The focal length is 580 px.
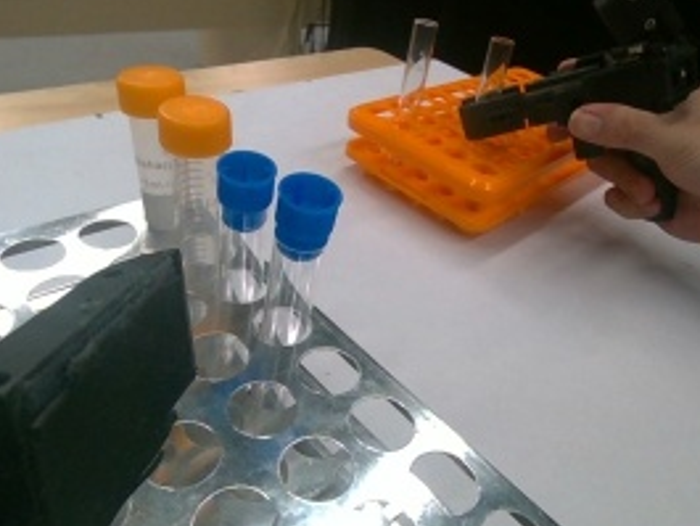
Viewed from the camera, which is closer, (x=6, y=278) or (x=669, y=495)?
(x=6, y=278)

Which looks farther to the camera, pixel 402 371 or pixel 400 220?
pixel 400 220

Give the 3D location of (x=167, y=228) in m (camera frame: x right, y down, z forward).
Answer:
(-0.065, -0.012, 0.215)

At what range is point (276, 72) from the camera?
2.043 ft

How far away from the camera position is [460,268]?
0.35 meters

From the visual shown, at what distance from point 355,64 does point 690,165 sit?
1.485ft

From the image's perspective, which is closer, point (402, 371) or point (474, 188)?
point (402, 371)

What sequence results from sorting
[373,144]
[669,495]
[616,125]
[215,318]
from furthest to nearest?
[373,144] > [616,125] > [669,495] > [215,318]

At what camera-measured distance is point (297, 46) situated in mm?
1867

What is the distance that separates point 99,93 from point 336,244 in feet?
0.95

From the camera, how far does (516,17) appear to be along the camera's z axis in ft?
4.03

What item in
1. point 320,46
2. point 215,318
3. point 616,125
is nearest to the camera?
point 215,318

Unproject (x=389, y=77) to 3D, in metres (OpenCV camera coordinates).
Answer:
(0.043, -0.195, 0.602)

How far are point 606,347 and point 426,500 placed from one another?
8.22 inches

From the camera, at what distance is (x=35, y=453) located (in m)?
0.06

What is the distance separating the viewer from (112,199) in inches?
13.94

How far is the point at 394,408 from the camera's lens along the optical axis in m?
0.17

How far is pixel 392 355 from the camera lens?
284 millimetres

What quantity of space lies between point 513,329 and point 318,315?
158mm

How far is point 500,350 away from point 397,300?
6.2 centimetres

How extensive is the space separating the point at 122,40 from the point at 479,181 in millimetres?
1539

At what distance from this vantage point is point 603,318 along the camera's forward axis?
0.33 meters

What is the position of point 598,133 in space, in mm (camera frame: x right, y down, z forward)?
(140, -73, 310)
